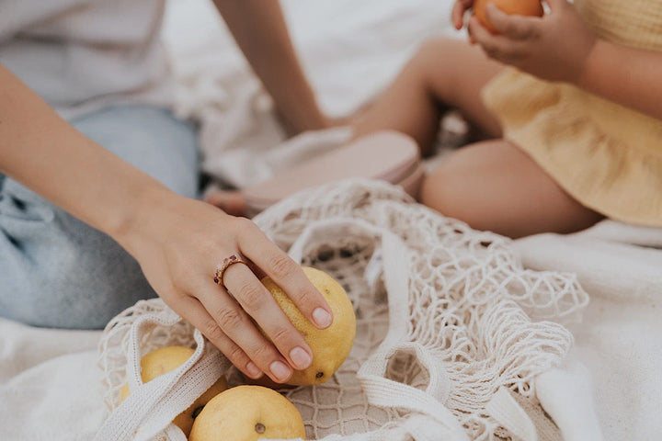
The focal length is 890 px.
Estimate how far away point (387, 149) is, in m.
0.835
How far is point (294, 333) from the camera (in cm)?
54.6
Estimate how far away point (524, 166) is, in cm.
75.5
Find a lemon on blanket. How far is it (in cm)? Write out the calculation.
Pixel: (316, 338)
Edge pixels: (310, 267), (328, 378)
Size in the image = √((328 − 310)² + (378 − 267)²) = 112 px
Actual size ≈ 7.2 cm
Distance = focal length × actual size ÷ size in the image = 890 × 7.2 ÷ 112 = 57.2 cm
